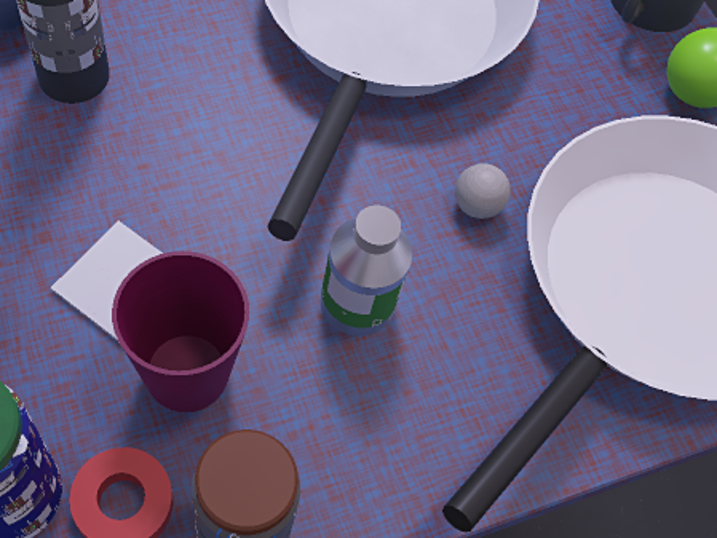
Give me the depth of the spot at pixel (146, 48). Reply in plain English. Answer: From the lens, the spot at pixel (146, 48) is about 0.843 meters away.
Depth reading at the spot at pixel (481, 206)? Reply in plain English. Answer: Relative to the camera, the spot at pixel (481, 206) sits at a depth of 0.772 meters.
which of the spot at pixel (390, 197) and the spot at pixel (128, 332) does the camera see from farther away
Reply in plain English. Answer: Between the spot at pixel (390, 197) and the spot at pixel (128, 332), the object deeper in the scene is the spot at pixel (390, 197).
How far does the spot at pixel (10, 50) lie from the point of view of this shot? Reply in plain English. Answer: From the lens, the spot at pixel (10, 50) is about 0.826 meters away.
What depth does the camera see the spot at pixel (535, 297) at? Reply in plain English. Answer: From the lens, the spot at pixel (535, 297) is about 0.774 meters away.
I want to know how far the spot at pixel (708, 227) is from the camera. Reply in plain English. Answer: The z-distance from the camera to the spot at pixel (708, 227) is 0.818 meters.
